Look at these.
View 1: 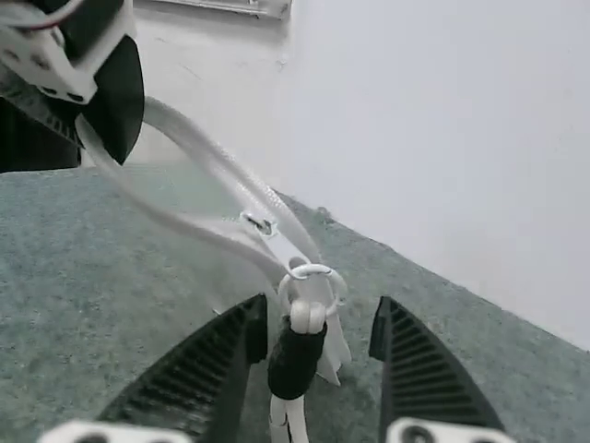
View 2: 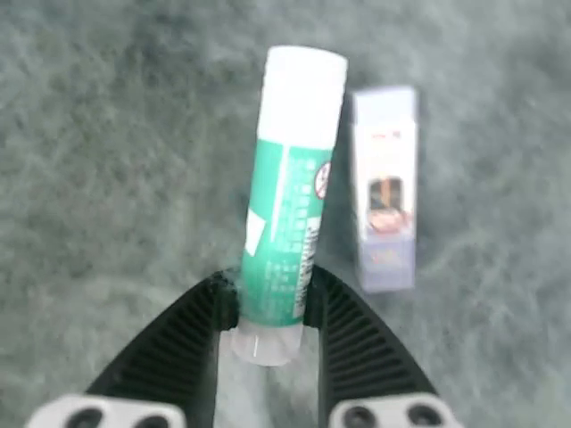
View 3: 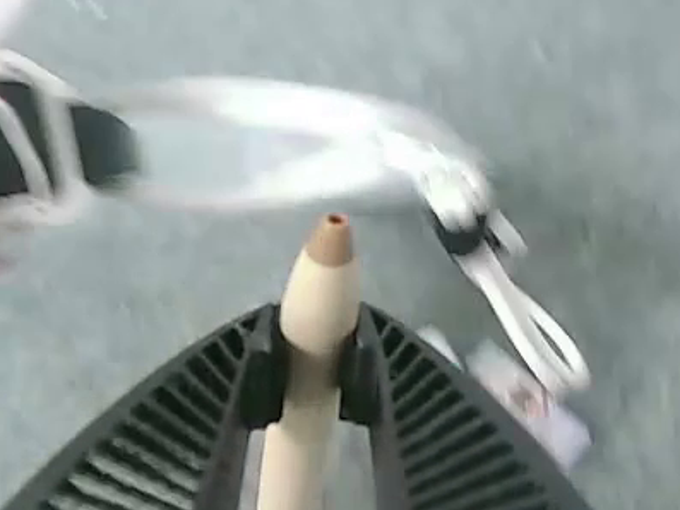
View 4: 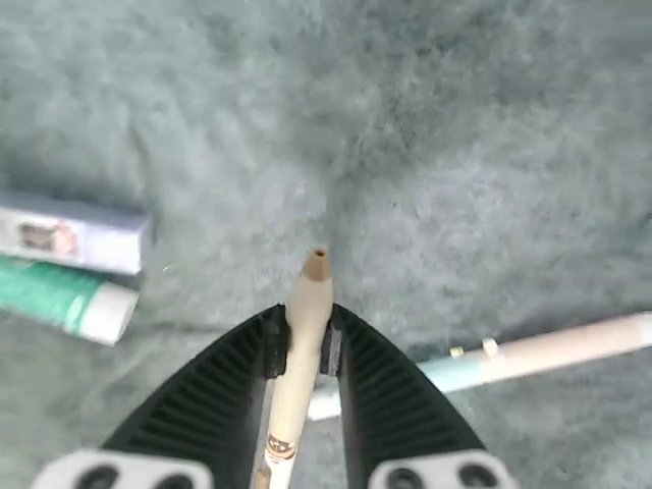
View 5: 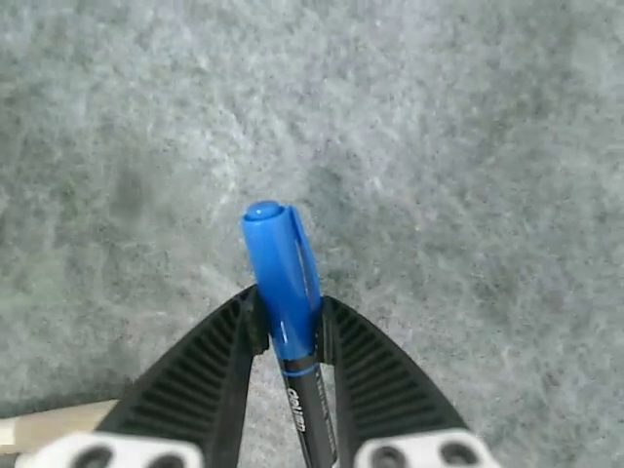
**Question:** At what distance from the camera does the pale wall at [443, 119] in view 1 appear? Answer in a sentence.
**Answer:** The distance between the lens and the pale wall at [443, 119] in view 1 is 17.5 in.

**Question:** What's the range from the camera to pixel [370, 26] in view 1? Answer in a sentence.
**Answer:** Pixel [370, 26] in view 1 is at a depth of 19.2 in.

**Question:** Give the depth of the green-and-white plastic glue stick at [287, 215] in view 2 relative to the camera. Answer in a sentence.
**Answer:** The depth of the green-and-white plastic glue stick at [287, 215] in view 2 is 4.1 in.

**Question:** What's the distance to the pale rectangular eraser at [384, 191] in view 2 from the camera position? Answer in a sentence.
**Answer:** The pale rectangular eraser at [384, 191] in view 2 appears at a camera distance of 4.5 in.

